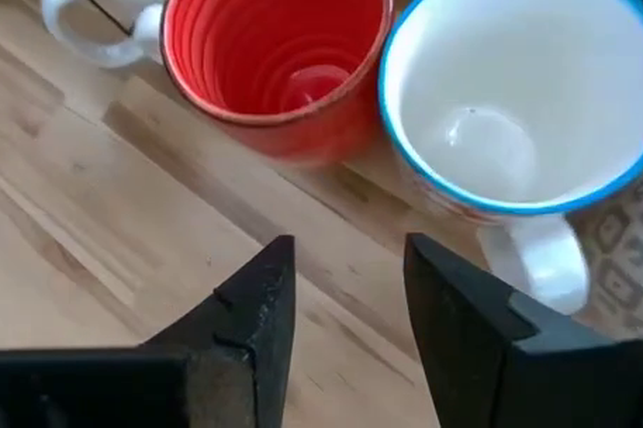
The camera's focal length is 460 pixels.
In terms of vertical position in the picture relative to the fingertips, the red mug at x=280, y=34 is further up.
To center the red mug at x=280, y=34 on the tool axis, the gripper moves 0.025 m to the left and 0.042 m up.
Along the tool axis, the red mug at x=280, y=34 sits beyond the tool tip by 0.142 m.
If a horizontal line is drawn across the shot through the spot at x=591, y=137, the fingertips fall below it.
